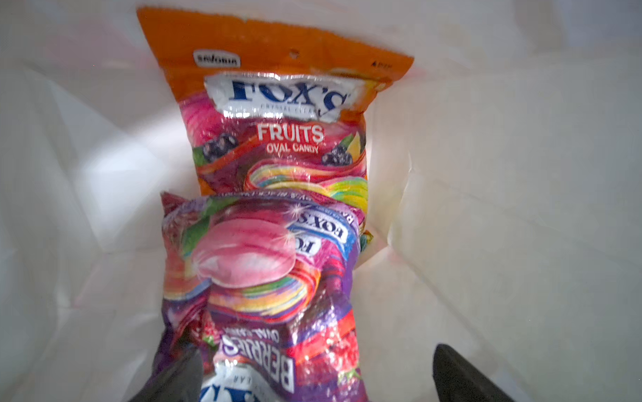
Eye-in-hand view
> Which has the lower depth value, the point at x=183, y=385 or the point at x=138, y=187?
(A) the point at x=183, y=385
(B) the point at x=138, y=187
A
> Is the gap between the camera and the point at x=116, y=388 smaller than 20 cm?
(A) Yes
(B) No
A
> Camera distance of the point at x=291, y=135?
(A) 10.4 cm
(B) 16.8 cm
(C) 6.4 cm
B
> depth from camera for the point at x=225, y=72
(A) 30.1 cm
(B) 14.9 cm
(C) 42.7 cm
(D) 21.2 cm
B
